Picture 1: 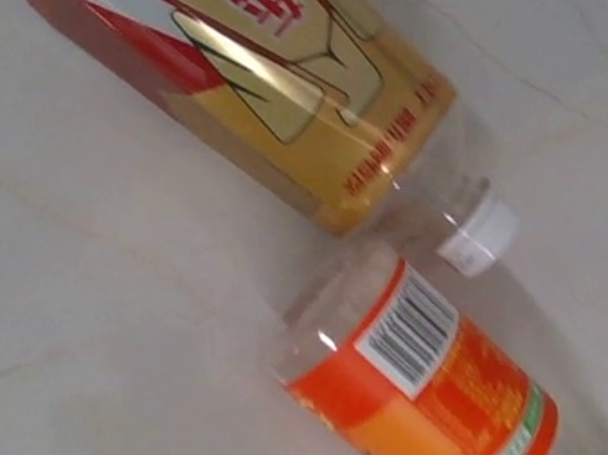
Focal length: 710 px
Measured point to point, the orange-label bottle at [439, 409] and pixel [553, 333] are 9.6 centimeters apart.
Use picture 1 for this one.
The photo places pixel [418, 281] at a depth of 21.8 centimeters.
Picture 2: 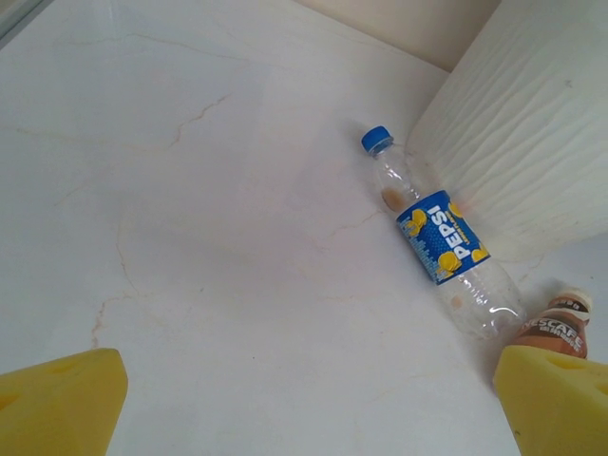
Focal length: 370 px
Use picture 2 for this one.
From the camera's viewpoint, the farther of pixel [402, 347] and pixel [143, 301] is pixel [402, 347].
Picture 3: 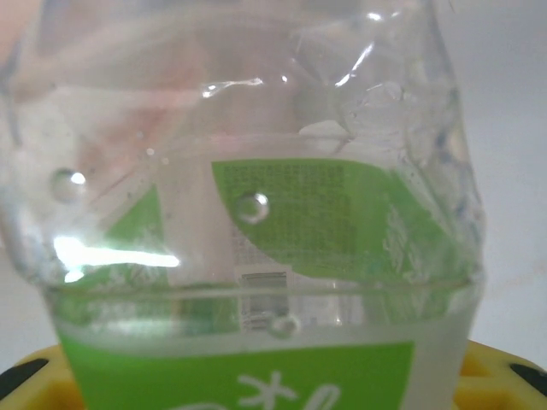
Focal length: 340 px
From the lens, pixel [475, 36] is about 36.8 centimeters away.
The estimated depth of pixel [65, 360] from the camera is 6.5 centimeters.
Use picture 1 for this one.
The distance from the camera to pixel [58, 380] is 24.1 centimeters.
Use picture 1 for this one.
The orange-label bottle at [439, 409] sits 20.6 centimeters from the camera.
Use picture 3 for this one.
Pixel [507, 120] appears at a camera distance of 34.2 centimeters.
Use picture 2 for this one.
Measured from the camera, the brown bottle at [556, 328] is 33.6 centimeters away.
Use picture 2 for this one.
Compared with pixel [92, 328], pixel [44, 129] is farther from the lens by 5.6 centimeters.
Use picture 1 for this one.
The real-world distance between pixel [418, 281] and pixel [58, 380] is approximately 12.8 centimeters.
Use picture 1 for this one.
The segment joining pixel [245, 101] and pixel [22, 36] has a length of 9.8 centimeters.
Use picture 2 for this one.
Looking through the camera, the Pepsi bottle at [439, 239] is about 34.3 centimeters away.
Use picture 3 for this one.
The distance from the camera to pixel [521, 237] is 31.7 centimeters.
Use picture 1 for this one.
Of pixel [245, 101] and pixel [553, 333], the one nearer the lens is pixel [245, 101].
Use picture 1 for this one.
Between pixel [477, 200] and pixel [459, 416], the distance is 7.3 centimeters.
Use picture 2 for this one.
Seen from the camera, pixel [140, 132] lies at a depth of 35.4 centimeters.
